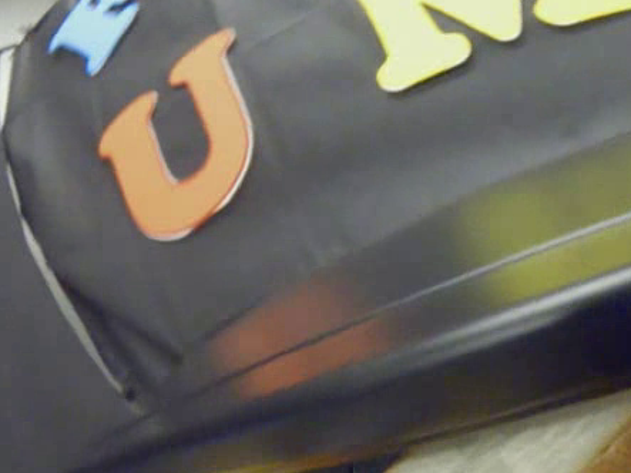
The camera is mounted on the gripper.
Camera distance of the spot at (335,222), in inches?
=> 20.0
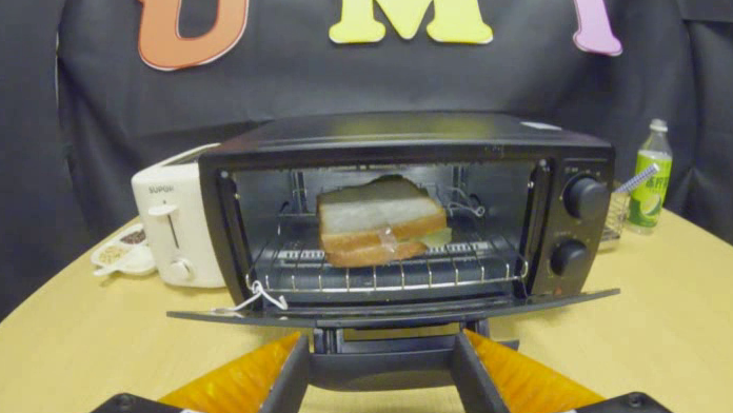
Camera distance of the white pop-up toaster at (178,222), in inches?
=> 11.9
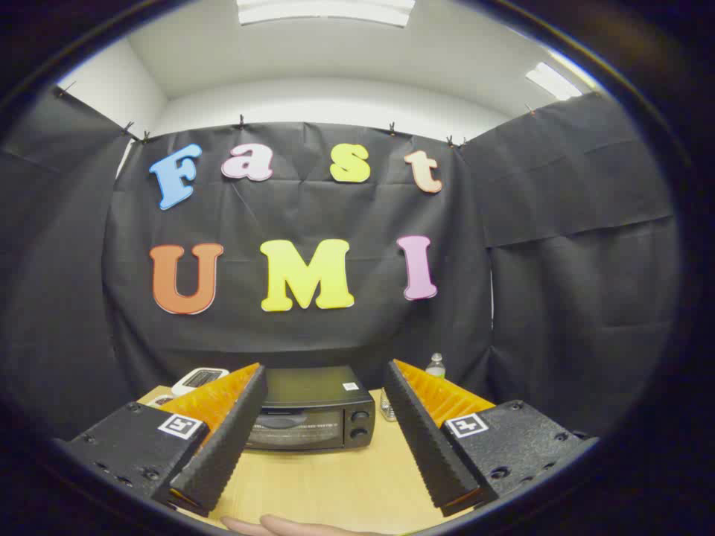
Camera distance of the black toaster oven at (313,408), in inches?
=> 14.6
